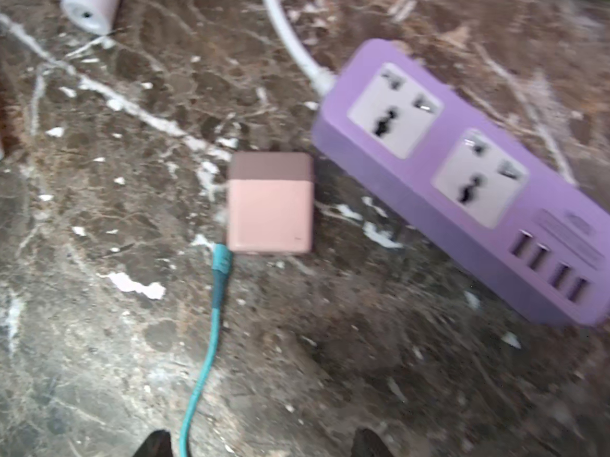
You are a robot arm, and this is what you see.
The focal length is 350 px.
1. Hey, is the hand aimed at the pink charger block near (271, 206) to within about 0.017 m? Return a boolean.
false
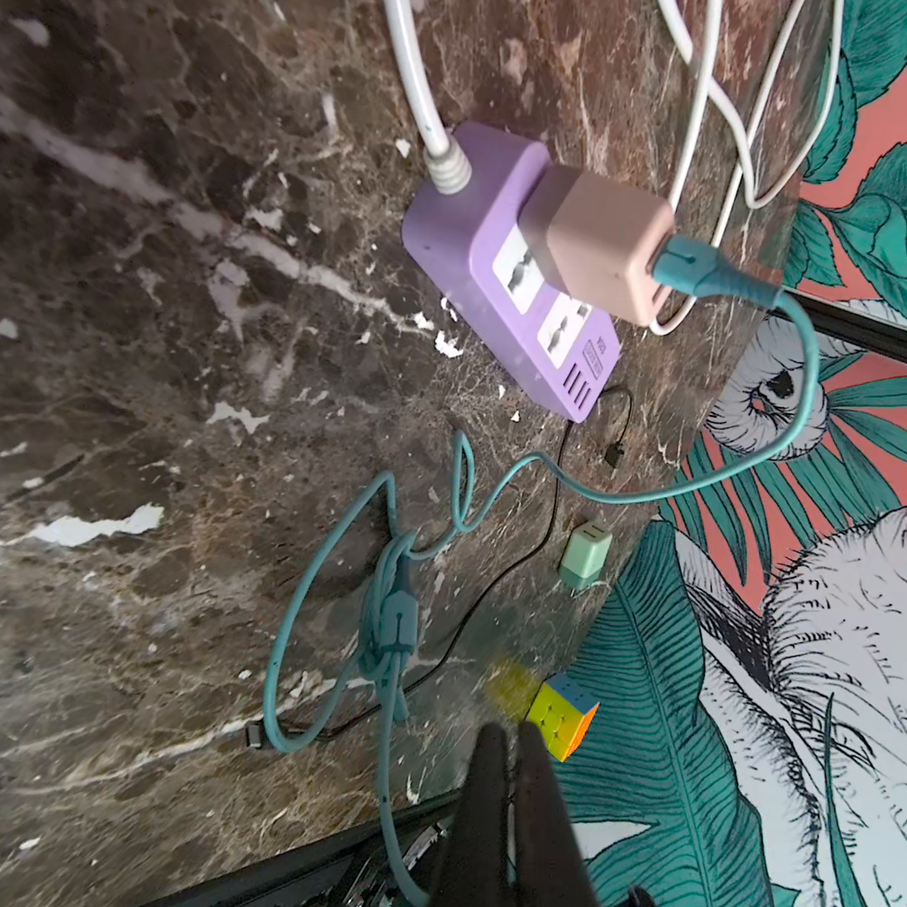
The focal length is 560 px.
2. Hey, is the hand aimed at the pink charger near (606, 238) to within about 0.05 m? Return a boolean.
false
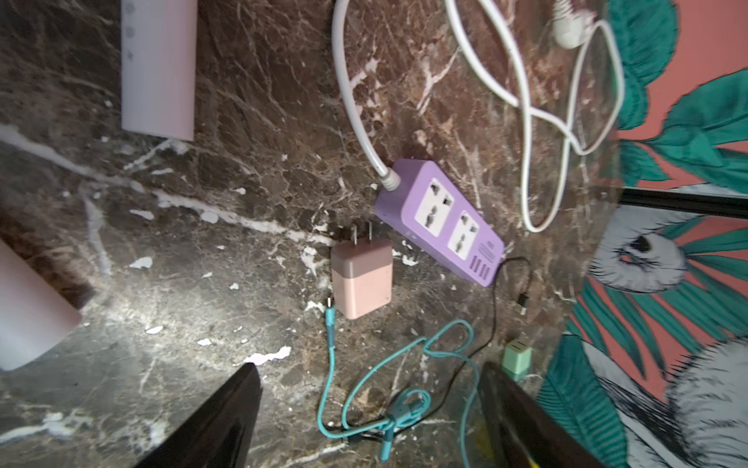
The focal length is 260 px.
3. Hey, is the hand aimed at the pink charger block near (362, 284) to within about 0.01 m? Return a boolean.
false
